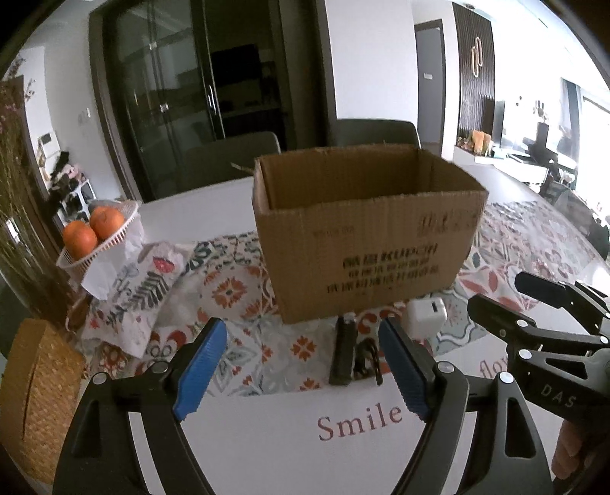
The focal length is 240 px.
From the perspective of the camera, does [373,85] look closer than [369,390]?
No

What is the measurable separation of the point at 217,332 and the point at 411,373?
3.36 inches

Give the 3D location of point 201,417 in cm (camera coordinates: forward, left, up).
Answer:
(18.3, 10.3, -16.2)

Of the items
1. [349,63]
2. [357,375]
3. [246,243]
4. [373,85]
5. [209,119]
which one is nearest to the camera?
[357,375]

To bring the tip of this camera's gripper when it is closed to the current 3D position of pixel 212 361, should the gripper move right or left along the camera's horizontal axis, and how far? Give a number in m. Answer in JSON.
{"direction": "left", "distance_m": 0.039}

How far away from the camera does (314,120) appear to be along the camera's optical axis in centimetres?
142.7

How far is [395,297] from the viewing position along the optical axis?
0.851 ft

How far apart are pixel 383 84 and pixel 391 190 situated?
1320 mm

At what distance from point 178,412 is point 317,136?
1732 millimetres

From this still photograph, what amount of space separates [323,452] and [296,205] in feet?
0.971

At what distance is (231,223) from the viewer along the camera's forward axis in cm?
44.9

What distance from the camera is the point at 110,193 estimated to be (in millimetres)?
1272

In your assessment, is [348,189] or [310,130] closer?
[348,189]

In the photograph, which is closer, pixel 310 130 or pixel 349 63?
pixel 349 63

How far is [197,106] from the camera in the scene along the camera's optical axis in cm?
115.1

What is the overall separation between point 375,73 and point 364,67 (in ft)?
0.270

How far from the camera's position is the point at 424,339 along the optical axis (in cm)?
22.6

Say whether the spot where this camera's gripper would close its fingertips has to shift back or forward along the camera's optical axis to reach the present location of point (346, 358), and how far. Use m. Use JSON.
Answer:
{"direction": "forward", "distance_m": 0.070}

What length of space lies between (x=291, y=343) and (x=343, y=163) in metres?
0.230

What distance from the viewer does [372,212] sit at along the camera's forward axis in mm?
172

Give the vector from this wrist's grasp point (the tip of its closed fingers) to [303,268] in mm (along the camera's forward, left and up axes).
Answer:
(74, -1, 26)

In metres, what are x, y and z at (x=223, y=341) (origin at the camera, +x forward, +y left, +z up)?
(0.106, 0.039, -0.041)

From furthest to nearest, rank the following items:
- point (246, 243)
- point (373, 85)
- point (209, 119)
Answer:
1. point (209, 119)
2. point (373, 85)
3. point (246, 243)

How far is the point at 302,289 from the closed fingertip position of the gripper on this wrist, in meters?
0.094

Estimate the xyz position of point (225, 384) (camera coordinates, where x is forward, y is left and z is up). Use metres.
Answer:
(0.213, 0.081, -0.133)

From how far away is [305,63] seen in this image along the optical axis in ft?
3.732

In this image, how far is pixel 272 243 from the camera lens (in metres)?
0.183
